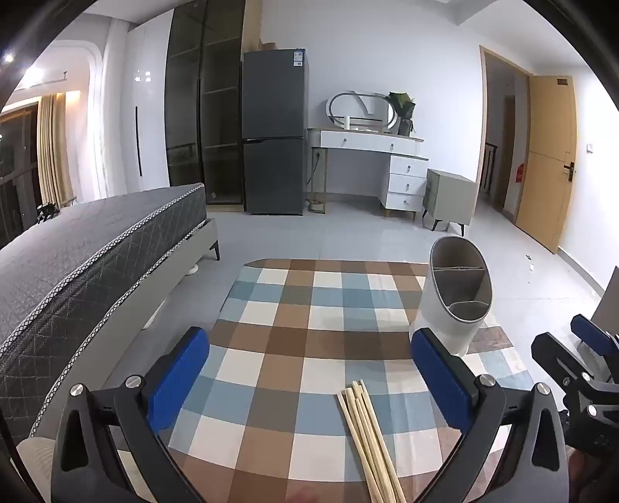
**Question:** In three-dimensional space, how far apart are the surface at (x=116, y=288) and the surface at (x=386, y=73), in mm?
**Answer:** roughly 2517 millimetres

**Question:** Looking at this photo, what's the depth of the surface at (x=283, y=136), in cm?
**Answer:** It's roughly 160 centimetres from the lens.

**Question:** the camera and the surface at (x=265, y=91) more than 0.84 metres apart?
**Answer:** yes

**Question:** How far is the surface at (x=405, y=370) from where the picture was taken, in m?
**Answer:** I'd estimate 0.32 metres.

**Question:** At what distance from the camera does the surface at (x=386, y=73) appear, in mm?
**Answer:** 1617 millimetres or so.

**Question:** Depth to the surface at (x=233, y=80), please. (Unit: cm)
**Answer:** 145 centimetres or so.

